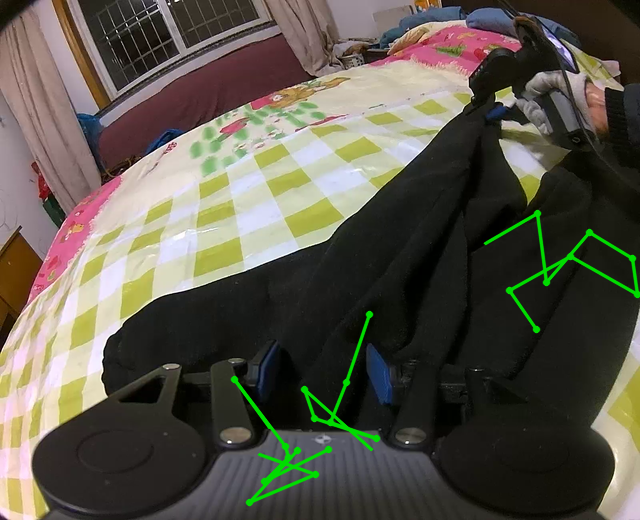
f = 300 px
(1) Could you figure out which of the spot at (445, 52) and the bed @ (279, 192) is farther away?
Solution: spot at (445, 52)
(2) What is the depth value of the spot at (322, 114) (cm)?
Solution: 57.8
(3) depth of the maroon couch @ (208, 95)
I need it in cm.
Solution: 168.7
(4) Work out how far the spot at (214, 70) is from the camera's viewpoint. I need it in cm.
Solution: 165.7
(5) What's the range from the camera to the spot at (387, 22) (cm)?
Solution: 159.9
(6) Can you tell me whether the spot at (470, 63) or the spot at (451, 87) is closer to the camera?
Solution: spot at (451, 87)
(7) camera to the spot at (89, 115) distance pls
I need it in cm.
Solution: 142.7
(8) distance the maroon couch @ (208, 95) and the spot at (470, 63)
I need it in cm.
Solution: 172.2
